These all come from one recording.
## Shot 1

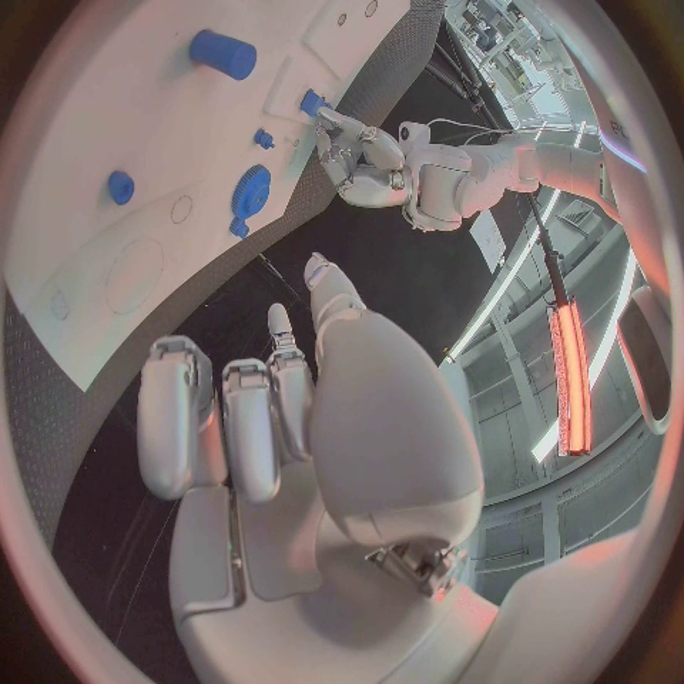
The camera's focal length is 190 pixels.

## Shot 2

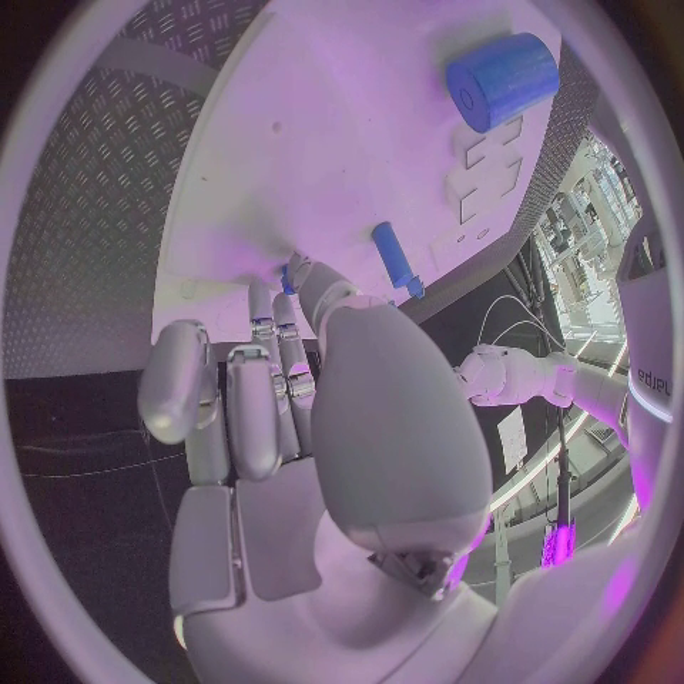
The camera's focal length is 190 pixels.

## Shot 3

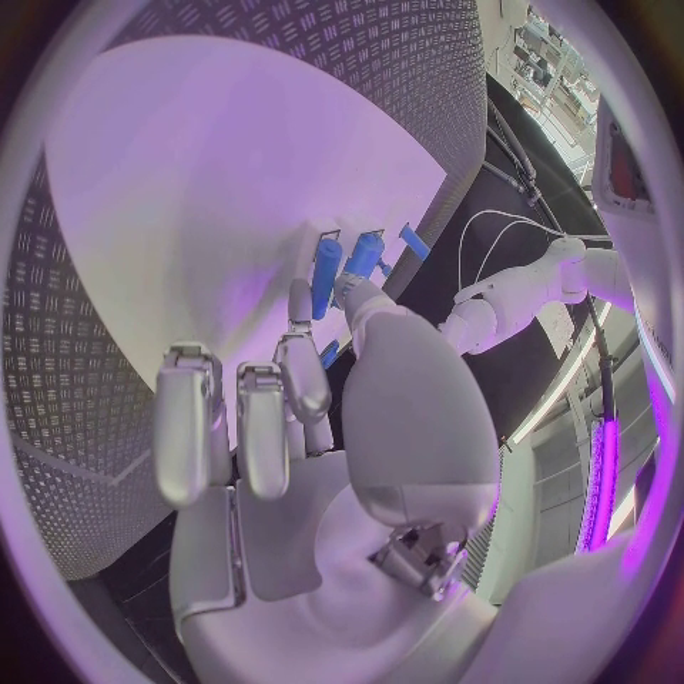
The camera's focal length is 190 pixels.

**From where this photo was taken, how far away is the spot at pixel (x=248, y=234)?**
8.4 centimeters

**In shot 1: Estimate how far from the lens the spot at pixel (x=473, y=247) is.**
95.2 centimeters

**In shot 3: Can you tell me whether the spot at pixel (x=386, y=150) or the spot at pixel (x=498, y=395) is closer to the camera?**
the spot at pixel (x=386, y=150)

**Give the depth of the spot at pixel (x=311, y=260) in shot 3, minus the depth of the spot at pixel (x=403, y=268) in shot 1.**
-90.5 centimeters

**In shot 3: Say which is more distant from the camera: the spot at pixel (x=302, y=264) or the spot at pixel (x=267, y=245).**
the spot at pixel (x=302, y=264)

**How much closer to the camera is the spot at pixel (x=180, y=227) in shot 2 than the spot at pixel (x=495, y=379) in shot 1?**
249.6 centimeters

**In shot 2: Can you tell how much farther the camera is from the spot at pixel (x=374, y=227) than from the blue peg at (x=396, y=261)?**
2.5 centimeters

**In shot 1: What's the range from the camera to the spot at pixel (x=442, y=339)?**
110.3 centimeters

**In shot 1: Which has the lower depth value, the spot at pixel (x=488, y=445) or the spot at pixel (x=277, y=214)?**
the spot at pixel (x=277, y=214)

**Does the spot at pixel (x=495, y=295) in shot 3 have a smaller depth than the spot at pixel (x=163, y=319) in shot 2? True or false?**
false

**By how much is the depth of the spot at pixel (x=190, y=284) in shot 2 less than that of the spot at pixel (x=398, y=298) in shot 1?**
95.0 centimeters

